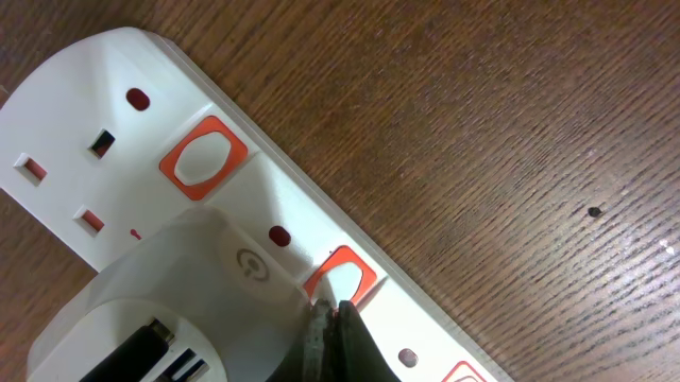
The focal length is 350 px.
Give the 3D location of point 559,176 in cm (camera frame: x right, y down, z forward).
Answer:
(7.6, -0.5, 11.7)

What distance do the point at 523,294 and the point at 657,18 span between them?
9.8 cm

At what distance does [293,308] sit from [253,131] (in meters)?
0.055

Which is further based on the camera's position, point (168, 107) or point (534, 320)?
point (534, 320)

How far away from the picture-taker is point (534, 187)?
4.66 inches

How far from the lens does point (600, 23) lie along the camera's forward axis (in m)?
0.107

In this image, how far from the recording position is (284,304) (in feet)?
0.285

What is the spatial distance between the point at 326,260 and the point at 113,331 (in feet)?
0.183

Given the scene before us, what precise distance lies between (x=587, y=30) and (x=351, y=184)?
8.9 cm

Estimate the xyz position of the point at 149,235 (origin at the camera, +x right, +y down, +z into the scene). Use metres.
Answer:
(-0.057, 0.014, 0.105)

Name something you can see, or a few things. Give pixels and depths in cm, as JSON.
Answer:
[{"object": "socket", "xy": [106, 86], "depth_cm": 9.9}]

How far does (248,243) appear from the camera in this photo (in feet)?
0.303

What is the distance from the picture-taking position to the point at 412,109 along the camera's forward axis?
4.60 inches

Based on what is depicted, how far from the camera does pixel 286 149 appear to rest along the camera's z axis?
12.3cm

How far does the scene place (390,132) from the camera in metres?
0.119

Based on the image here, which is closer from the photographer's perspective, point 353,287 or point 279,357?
point 279,357

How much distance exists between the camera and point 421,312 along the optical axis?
109 mm
